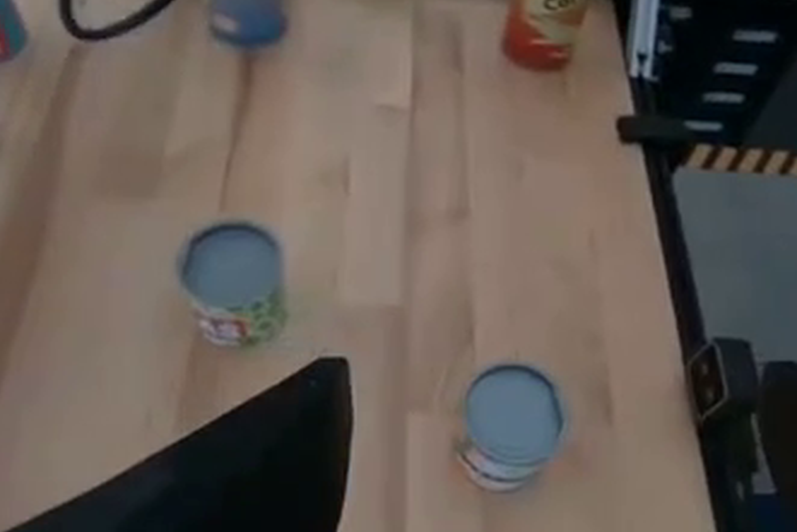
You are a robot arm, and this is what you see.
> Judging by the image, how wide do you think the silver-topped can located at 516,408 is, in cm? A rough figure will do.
6
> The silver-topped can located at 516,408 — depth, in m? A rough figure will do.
0.46
